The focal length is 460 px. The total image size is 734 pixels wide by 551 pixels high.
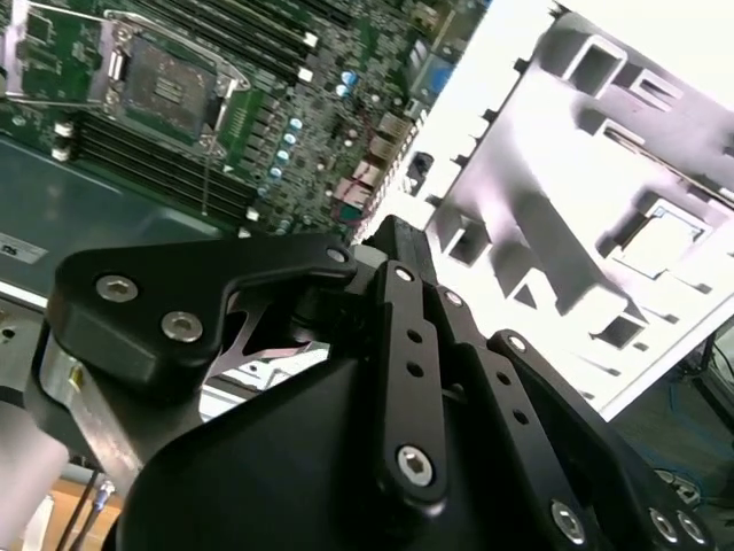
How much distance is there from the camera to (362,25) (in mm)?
300

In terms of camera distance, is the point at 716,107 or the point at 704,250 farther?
the point at 704,250

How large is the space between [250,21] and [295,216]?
144mm

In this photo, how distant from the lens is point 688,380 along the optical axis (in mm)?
1123

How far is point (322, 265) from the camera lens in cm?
11.0

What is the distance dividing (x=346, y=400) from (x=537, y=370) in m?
0.056

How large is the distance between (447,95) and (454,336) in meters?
0.110

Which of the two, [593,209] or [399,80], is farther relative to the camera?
[593,209]

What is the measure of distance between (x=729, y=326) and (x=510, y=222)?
50.82 inches

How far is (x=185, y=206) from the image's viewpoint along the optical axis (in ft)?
1.218

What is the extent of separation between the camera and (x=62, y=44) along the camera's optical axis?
1.026ft

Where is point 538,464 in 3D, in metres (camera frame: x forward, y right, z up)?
(0.075, 0.029, -0.032)

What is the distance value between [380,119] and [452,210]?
101 mm

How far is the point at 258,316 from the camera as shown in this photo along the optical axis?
0.105 m

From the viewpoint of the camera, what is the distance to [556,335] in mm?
453

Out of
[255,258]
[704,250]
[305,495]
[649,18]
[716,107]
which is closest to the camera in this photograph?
[305,495]

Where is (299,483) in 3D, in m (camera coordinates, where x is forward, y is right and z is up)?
(0.063, -0.009, -0.029)

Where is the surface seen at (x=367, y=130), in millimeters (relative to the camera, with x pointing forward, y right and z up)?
(334, 1, 104)

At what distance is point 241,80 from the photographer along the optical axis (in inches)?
12.60

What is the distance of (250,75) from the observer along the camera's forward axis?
0.318m

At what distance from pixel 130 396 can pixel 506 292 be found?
348 mm

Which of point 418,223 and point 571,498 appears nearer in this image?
point 571,498

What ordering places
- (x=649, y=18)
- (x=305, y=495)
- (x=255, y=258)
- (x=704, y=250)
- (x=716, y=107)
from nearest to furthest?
1. (x=305, y=495)
2. (x=255, y=258)
3. (x=649, y=18)
4. (x=716, y=107)
5. (x=704, y=250)
